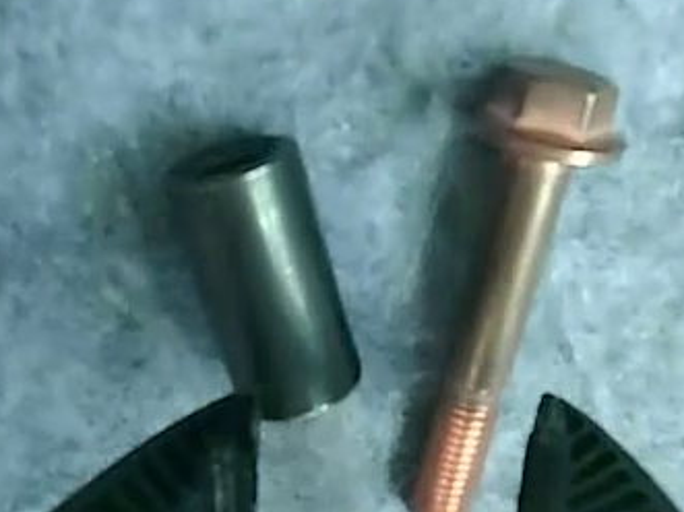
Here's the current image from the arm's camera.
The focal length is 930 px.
If I'm looking through this camera, how far away is the point at (40, 325)? Spell it out.
thirteen centimetres

How much distance separates the camera from the point at (416, 96)? Spell it out.
thirteen centimetres

Compute the depth of the point at (505, 446) in camera coordinates. Spell it out.
fifteen centimetres

What's the range from the camera to the point at (600, 240)? Spell it out.
fourteen centimetres

What's the camera's distance to the point at (368, 475)? Spell it out.
fifteen centimetres

Camera-to-point at (563, 312) range? Spell it out.
fourteen centimetres

